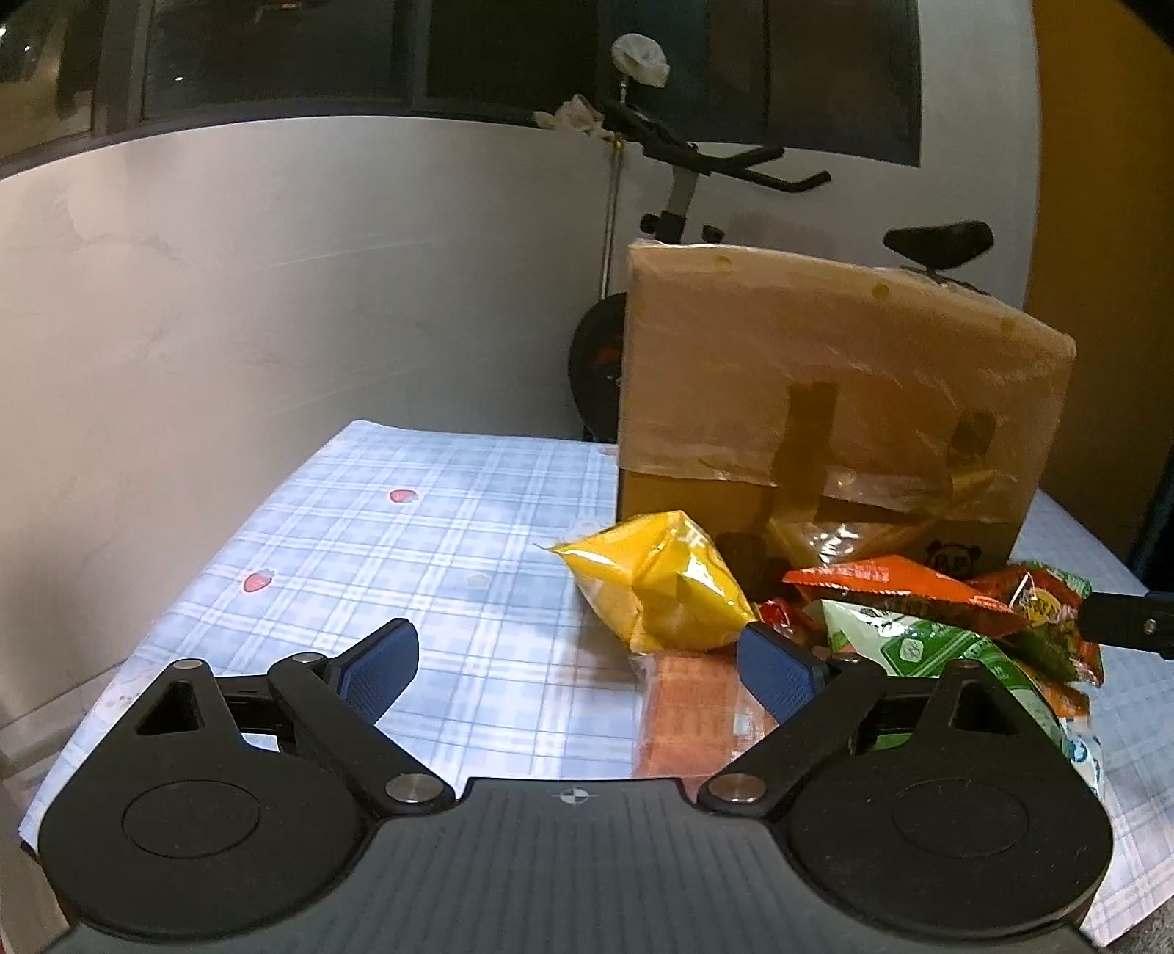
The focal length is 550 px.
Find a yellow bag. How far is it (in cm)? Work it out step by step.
Pixel: (661, 588)
Endpoints: (616, 525), (706, 651)
Apparent size = sqrt((706 - 616)^2 + (651 - 525)^2) = 155 px
Real size: about 8.0 cm
Distance = focal length * real size / apparent size = 550 * 8.0 / 155 = 28.4 cm
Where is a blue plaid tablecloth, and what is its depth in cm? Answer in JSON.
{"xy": [412, 544], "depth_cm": 41.7}
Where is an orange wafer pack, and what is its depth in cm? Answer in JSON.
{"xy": [690, 712], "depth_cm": 22.9}
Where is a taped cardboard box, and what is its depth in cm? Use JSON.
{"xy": [830, 397], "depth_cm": 28.6}
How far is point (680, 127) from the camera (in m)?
1.451
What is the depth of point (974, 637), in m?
0.192
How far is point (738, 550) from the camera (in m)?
0.342
